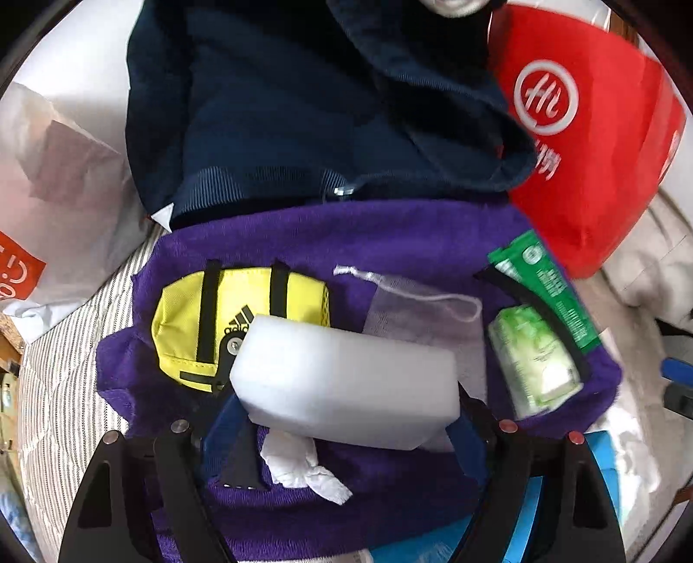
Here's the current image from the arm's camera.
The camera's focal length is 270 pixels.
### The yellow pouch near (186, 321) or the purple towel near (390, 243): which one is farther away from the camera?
Probably the purple towel.

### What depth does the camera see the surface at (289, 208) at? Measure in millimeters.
Looks like 190 millimeters.

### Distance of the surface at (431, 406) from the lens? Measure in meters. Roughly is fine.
Roughly 0.08 meters.

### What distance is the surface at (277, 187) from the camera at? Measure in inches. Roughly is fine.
That's 7 inches.

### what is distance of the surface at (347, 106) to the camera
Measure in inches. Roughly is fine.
Estimated at 8 inches.

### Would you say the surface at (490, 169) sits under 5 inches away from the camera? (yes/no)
No

